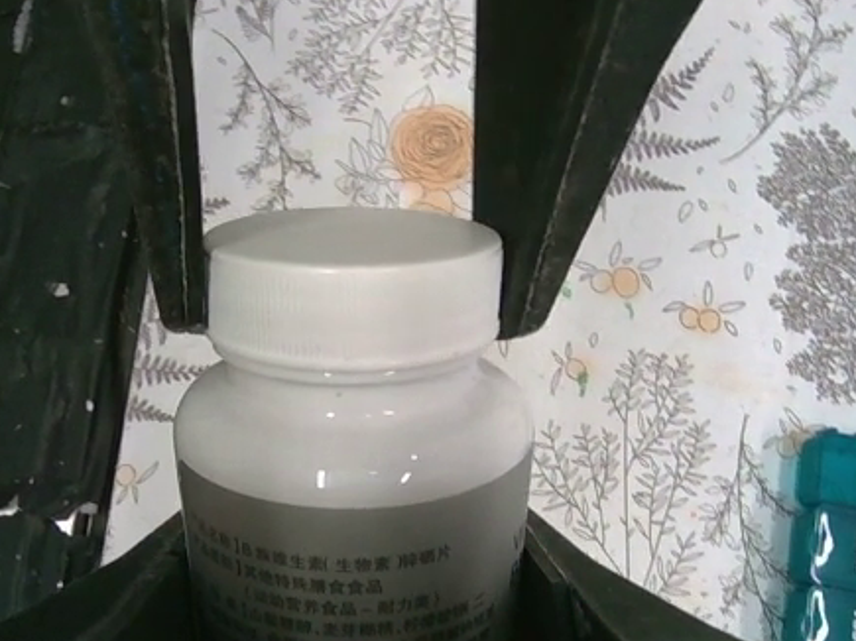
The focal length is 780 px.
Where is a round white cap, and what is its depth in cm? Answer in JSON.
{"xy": [337, 288], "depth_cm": 8.5}
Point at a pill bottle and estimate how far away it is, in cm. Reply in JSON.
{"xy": [355, 447], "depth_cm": 9.1}
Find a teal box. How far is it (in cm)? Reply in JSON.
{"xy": [853, 634], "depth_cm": 26.4}
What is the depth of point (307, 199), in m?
0.33
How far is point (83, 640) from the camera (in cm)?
8.1
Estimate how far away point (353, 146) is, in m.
0.33
